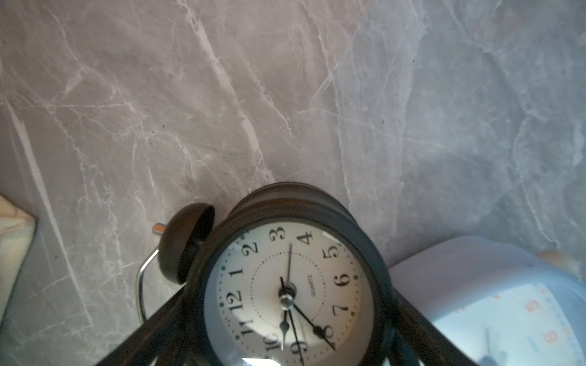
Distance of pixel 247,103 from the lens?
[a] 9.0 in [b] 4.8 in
[b] 4.8 in
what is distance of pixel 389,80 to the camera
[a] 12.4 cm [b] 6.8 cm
[a] 12.4 cm
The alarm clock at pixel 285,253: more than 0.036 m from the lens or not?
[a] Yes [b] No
[a] Yes
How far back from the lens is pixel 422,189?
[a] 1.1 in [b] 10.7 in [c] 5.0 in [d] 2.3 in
[c] 5.0 in
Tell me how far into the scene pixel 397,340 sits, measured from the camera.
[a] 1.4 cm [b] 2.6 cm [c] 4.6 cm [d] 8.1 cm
[d] 8.1 cm
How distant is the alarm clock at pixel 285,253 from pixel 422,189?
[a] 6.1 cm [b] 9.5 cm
[b] 9.5 cm
